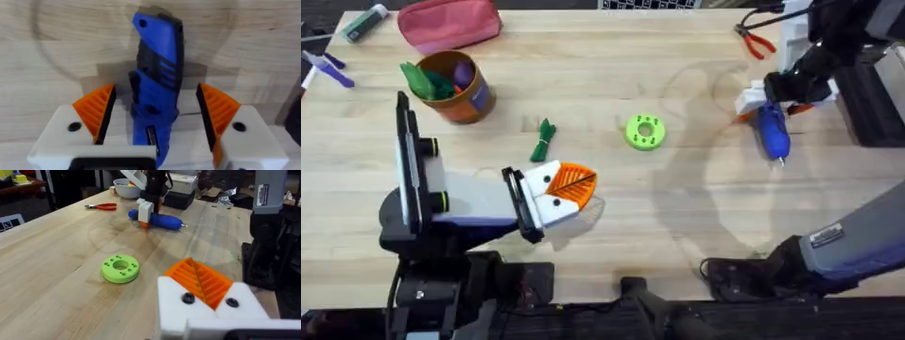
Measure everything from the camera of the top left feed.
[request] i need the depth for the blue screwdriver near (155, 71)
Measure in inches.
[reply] 6.2in
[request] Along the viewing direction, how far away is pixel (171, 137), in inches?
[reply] 10.2in
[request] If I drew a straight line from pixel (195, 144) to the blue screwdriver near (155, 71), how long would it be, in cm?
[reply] 17.2cm
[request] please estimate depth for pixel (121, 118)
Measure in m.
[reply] 0.230m
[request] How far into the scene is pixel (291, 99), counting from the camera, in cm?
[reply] 24.7cm
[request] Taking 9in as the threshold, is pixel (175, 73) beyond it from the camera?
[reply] No
